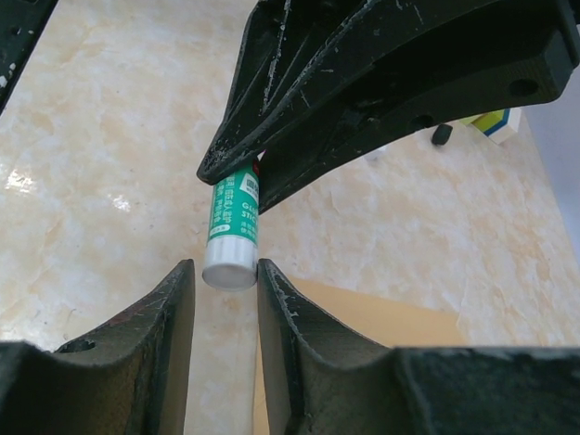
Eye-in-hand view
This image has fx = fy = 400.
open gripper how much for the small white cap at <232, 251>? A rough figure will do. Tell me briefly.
I'd say 18 millimetres.

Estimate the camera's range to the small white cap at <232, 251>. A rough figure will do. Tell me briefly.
Somewhere near 138 millimetres.

